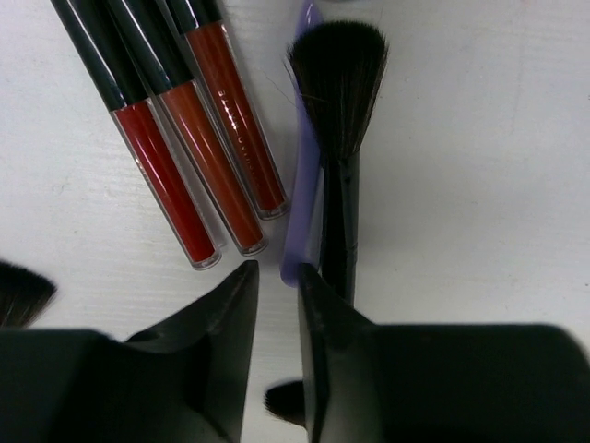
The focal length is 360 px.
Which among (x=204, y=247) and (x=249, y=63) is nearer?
(x=249, y=63)

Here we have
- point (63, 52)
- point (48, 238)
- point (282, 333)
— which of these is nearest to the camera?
point (63, 52)

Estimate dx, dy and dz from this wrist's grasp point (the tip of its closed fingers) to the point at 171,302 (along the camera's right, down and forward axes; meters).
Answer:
(-0.049, 0.017, 0.014)

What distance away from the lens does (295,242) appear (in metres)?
0.145

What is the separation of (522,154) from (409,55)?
59 millimetres

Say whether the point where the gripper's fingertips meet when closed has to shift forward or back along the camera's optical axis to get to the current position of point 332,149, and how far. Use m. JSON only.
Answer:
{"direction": "back", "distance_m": 0.032}

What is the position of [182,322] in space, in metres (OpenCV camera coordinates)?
(-0.025, 0.022, 0.082)

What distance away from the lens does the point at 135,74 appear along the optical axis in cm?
11.0

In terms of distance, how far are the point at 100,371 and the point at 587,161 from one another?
0.171m

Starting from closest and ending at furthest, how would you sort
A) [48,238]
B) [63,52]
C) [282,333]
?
[63,52] → [48,238] → [282,333]

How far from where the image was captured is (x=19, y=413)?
0.095ft

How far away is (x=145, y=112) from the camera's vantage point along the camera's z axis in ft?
0.375

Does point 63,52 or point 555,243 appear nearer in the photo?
point 63,52

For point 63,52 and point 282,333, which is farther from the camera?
point 282,333

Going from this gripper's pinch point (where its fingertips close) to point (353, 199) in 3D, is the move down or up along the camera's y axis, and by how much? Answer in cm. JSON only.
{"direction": "up", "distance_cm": 2.7}

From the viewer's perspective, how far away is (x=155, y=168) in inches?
4.74

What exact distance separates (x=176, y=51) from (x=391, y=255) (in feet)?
0.365

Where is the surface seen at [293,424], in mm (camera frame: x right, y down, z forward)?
(2, 116, 212)

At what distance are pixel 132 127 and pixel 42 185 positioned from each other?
0.049 metres

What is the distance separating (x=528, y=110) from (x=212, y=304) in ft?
0.411

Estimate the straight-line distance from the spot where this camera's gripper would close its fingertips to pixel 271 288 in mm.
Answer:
16

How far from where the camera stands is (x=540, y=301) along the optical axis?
171 mm

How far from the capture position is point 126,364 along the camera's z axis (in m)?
0.044

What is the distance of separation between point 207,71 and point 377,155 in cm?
6.5

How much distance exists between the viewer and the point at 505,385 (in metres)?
0.030

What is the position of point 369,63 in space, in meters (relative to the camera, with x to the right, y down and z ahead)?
(0.023, -0.048, 0.104)

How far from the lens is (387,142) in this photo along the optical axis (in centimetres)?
13.0
